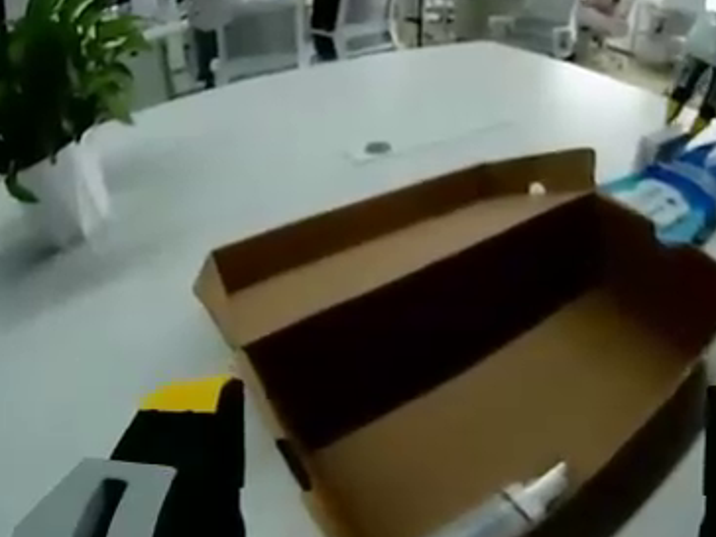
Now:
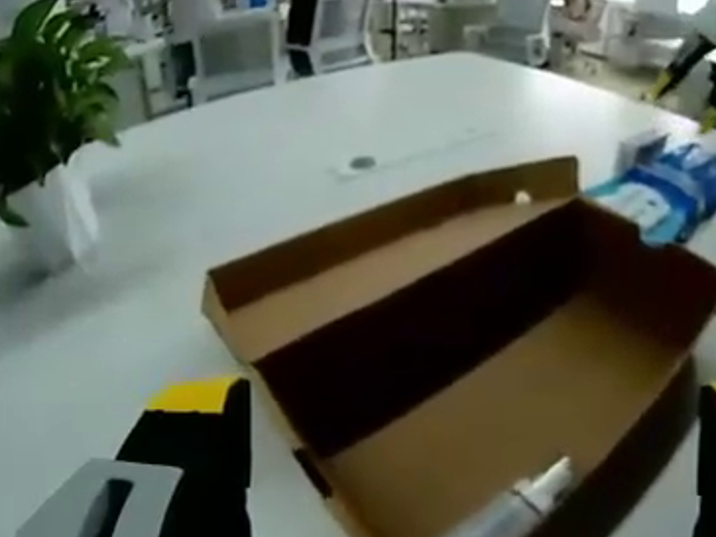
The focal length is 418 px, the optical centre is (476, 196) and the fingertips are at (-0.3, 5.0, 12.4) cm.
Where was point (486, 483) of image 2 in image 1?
[479, 483]
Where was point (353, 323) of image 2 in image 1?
[354, 309]
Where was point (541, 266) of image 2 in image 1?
[553, 260]
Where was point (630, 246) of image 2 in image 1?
[645, 244]
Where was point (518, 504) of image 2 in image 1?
[508, 509]
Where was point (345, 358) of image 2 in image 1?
[342, 346]
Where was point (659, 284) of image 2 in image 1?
[674, 285]
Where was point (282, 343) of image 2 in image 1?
[278, 326]
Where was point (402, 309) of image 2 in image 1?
[406, 297]
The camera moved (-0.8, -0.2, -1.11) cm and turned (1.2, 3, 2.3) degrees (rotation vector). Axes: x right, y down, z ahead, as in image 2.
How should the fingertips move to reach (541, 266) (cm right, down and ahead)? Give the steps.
Match in image 1: (553, 260)
Lens distortion: small
With the camera's turn undone = (553, 260) rotated by (-1.2, -3, -2.3) degrees = (533, 266)
Shift in x = 533 - 541 = -8 px, too small to triangulate
Estimated depth ≈ 35.5 cm
Right of the camera = (x - centre x) · depth / focal length = (541 - 476) · 35.5 / 418 = 5.5 cm
Down from the camera = (y - centre y) · depth / focal length = (266 - 196) · 35.5 / 418 = 5.9 cm
From the fingertips = (right, down, depth) - fingertips = (5.5, 5.9, 35.5) - (-0.3, 5.0, 12.4) = (5.8, 0.9, 23.1) cm
Between the fingers? no
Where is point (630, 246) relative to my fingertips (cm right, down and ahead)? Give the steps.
Match in image 1: (645, 244)
Lens distortion: small
With the camera's turn undone = (645, 244) rotated by (-1.2, -3, -2.3) degrees = (622, 246)
Shift in x = 622 - 630 = -8 px, too small to triangulate
Estimated depth ≈ 33.2 cm
Right of the camera ≈ 12.9 cm
Down from the camera ≈ 4.2 cm
From the fingertips = (right, down, depth) - fingertips = (12.9, 4.2, 33.2) - (-0.3, 5.0, 12.4) = (13.2, -0.8, 20.8) cm
Between the fingers? no
